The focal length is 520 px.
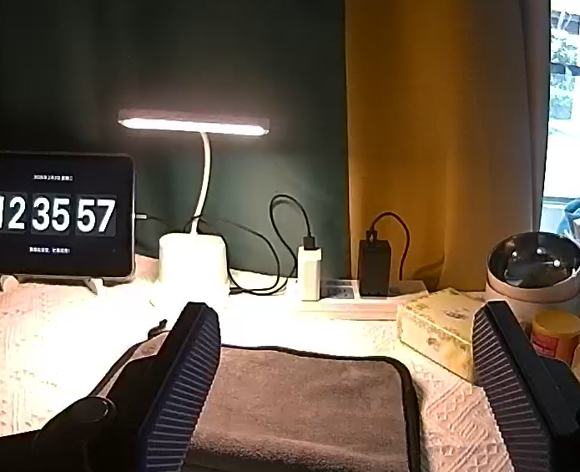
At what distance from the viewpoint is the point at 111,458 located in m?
0.071

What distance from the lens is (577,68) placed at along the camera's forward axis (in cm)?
207.4

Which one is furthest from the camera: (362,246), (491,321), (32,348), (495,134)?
(362,246)

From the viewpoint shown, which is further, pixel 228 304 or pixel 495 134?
pixel 228 304

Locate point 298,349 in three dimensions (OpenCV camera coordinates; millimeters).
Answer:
(8, 130, 580)

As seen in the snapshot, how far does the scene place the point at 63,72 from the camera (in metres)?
0.678

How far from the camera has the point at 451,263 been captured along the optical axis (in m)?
0.674

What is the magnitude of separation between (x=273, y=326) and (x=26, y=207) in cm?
38.6

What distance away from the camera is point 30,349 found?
0.519 m

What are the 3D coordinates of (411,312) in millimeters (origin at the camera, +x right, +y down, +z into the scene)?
(134, 88, 565)

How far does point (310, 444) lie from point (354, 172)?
0.387 m

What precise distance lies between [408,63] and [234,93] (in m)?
0.228

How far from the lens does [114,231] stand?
694mm

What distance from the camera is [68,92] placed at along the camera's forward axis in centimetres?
68.8

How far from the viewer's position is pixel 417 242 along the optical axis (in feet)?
2.237

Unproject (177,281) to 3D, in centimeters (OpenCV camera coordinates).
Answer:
(-15.1, 6.3, 68.0)

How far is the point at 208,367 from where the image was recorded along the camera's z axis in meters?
0.104

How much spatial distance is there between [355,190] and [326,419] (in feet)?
1.120

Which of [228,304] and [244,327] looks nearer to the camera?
[244,327]

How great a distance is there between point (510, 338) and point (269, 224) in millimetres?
616

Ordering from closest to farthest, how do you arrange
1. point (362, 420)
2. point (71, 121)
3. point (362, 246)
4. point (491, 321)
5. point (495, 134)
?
point (491, 321) < point (362, 420) < point (495, 134) < point (362, 246) < point (71, 121)

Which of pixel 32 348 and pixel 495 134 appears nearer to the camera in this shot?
pixel 32 348

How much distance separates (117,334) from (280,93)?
36.1cm
